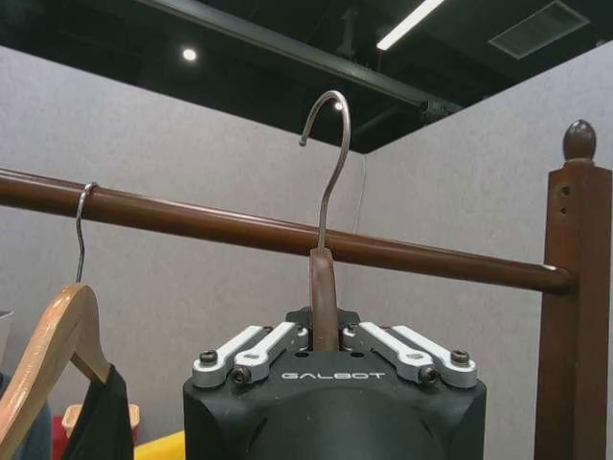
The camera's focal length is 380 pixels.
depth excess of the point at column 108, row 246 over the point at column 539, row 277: 594 mm
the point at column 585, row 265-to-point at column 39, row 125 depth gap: 546 mm
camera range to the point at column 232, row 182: 1046 mm
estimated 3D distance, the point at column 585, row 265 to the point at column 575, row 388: 107 mm
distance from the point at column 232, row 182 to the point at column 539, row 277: 843 mm
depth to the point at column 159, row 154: 975 mm
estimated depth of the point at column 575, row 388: 320 mm
